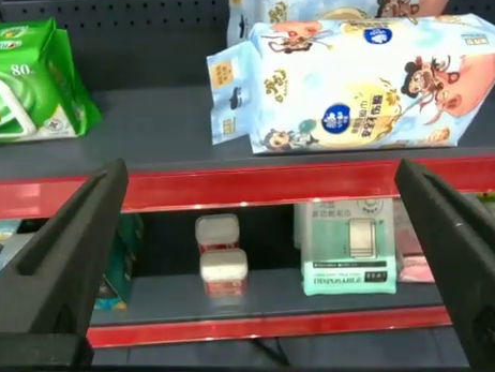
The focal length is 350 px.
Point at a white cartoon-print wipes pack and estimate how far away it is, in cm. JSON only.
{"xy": [350, 84], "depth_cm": 28.2}
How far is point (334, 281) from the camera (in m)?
0.634
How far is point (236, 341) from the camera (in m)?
0.912
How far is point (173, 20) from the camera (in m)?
0.497
